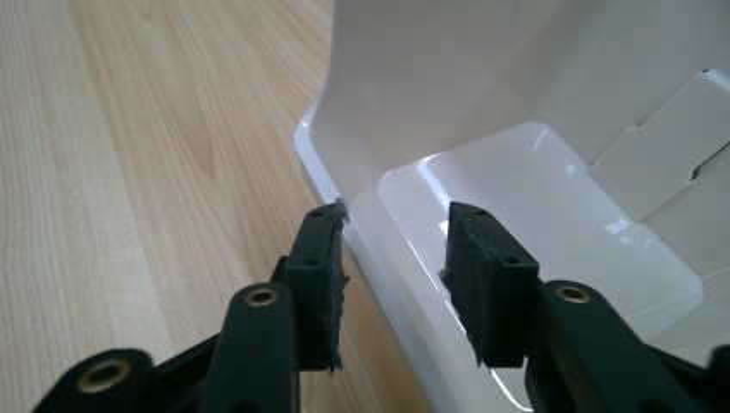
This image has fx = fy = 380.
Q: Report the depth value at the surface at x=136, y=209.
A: Around 17.3 centimeters
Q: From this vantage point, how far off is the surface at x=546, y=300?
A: Around 6.5 centimeters
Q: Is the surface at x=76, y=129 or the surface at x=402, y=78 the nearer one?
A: The surface at x=402, y=78
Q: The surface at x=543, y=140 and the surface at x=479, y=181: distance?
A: Around 5.1 centimeters
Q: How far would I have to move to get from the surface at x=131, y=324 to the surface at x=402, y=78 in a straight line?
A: Around 14.7 centimeters
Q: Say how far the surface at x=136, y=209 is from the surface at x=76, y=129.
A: Around 6.4 centimeters
